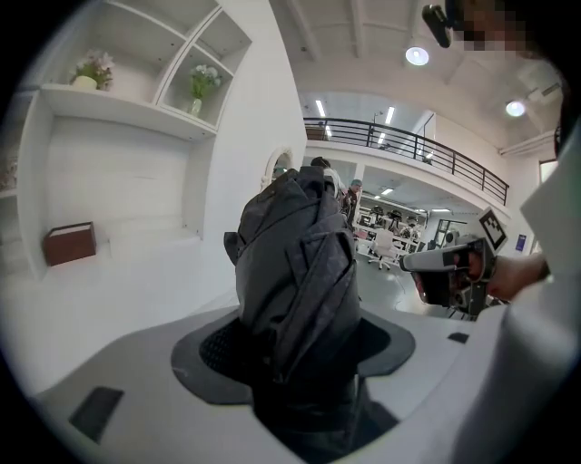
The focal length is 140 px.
The camera is separated from the umbrella at pixel <300, 273> by 3 inches.
The real-world distance between pixel <291, 240> and pixel <221, 125> is approximately 29 inches.
Of pixel <415, 192> and pixel <166, 220>, the camera is farther from pixel <415, 192>.
